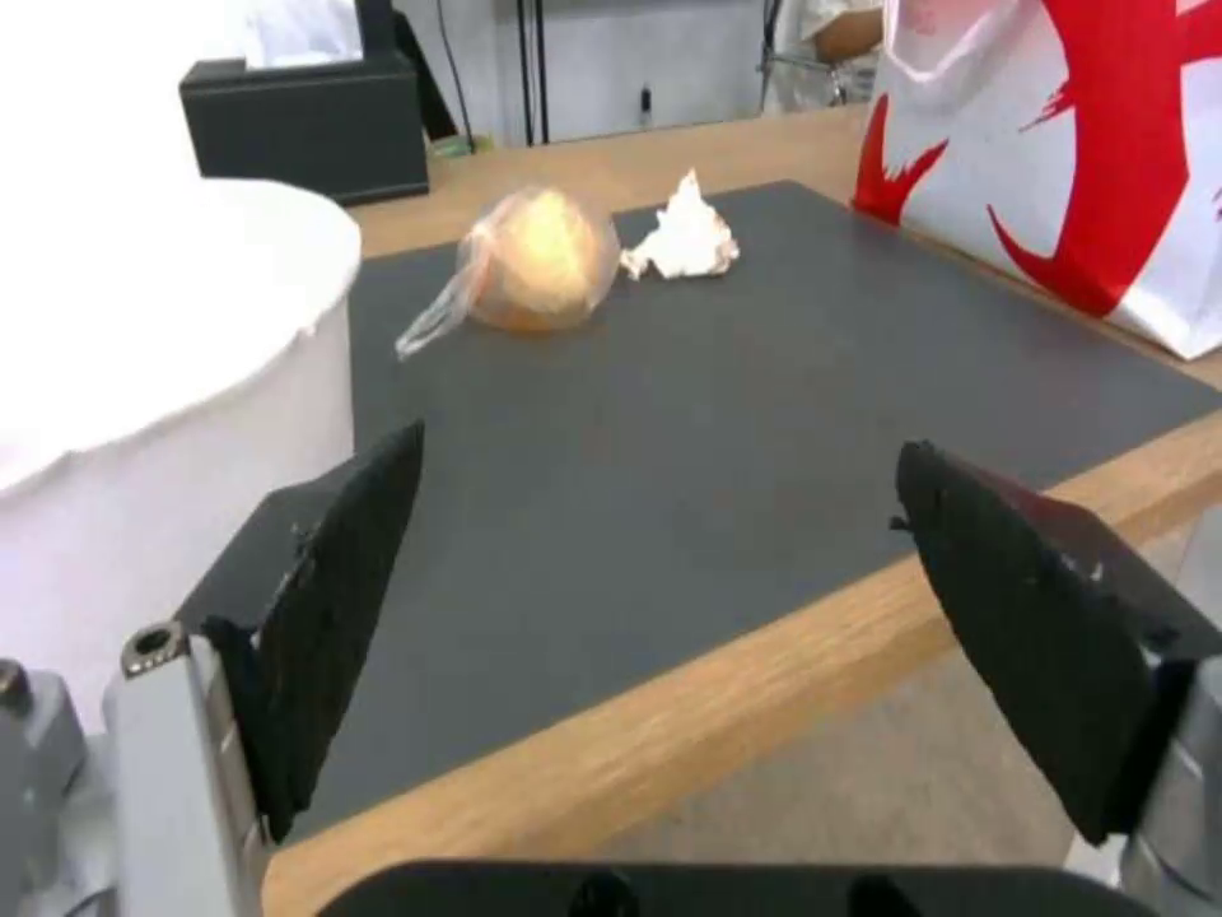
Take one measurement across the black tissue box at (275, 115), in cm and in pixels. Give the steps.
Actual span ≈ 20.5 cm
Opposite edges: (190, 130), (422, 91)
Span in the image = √((422 − 190)² + (130 − 91)²) = 235 px
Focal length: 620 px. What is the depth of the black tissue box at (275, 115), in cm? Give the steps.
Distance from the camera = focal length × actual span / span in the image = 620 × 20.5 / 235 = 54.1 cm
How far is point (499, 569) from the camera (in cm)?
26.2
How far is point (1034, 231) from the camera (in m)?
0.43
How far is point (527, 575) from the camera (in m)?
0.26
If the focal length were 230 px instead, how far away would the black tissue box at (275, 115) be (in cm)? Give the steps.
Distance from the camera = focal length × actual span / span in the image = 230 × 20.5 / 235 = 20.1 cm
